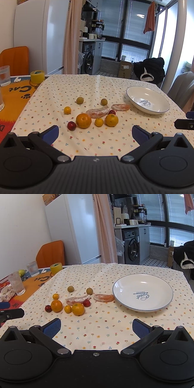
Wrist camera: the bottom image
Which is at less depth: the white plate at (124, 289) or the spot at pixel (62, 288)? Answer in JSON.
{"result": "white plate at (124, 289)"}
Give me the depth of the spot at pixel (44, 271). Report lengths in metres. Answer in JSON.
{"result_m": 0.733}
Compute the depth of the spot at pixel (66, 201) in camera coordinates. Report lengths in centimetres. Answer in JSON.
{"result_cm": 80.8}
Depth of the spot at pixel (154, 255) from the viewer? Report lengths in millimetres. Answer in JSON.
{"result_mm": 2459}
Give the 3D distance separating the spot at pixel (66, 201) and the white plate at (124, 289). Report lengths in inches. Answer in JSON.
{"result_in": 41.4}
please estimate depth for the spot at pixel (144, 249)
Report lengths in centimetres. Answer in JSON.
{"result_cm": 223.2}
